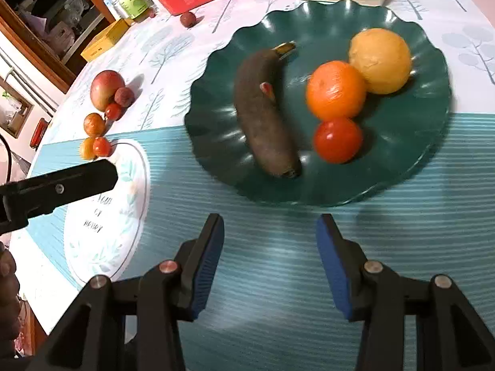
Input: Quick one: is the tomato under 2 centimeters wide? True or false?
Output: False.
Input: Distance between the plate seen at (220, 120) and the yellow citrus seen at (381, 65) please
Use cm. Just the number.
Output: 14.7
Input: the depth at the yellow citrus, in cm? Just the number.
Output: 15.4
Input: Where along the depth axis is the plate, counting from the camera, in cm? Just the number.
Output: 22.4
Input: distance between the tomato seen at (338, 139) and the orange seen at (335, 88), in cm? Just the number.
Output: 3.6
